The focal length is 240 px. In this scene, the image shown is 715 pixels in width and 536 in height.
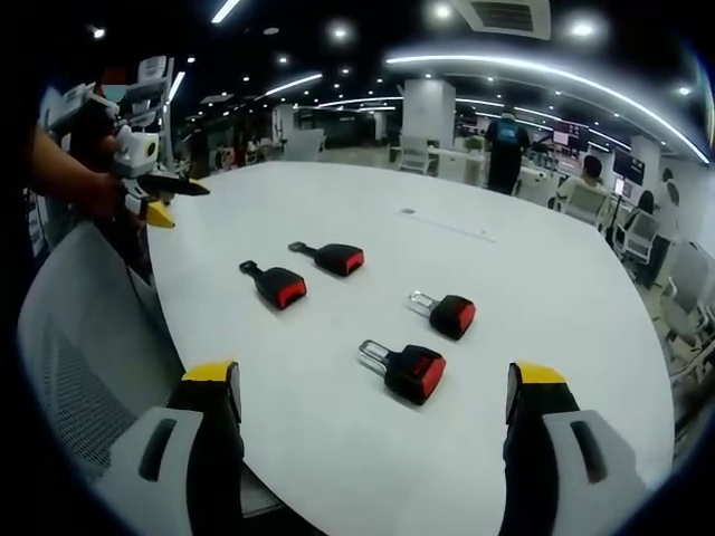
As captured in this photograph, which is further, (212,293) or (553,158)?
(553,158)

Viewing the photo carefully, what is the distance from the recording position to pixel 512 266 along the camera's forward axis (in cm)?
42.0

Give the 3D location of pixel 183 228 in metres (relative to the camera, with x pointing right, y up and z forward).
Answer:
(-0.535, 0.106, 0.540)

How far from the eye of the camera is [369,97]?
438.9 cm

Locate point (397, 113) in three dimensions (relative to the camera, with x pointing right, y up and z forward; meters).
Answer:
(0.721, 3.353, 4.429)

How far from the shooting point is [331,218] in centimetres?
58.2

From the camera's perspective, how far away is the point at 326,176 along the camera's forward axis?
1.00 m

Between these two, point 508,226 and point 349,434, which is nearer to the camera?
point 349,434

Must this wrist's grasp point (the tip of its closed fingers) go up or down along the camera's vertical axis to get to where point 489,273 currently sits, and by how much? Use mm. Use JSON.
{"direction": "up", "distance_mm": 45}

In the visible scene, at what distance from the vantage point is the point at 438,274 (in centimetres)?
38.9

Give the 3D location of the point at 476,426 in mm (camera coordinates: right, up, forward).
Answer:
(104, -151, 163)

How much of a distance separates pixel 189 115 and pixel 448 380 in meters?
6.35

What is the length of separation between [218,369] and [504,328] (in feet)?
1.05

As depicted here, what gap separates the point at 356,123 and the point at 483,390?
5648mm

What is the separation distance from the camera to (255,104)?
13.682 feet

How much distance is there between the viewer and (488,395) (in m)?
0.19

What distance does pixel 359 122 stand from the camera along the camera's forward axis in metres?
4.70

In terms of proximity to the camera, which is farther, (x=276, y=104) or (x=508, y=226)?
(x=276, y=104)

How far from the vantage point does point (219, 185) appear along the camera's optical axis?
3.336 ft

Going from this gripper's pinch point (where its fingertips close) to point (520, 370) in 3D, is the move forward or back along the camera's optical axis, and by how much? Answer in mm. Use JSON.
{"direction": "back", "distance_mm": 39}

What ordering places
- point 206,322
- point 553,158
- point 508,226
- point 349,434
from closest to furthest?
point 349,434 → point 206,322 → point 508,226 → point 553,158

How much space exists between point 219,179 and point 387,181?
1.08 meters

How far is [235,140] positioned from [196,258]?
17.960ft

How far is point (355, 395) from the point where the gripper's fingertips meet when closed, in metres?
0.10

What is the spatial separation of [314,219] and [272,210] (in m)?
0.15

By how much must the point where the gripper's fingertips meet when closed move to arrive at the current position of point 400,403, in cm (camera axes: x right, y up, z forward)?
(3.0, -6.9, 6.7)

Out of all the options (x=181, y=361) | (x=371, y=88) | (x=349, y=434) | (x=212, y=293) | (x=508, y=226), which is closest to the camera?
(x=349, y=434)
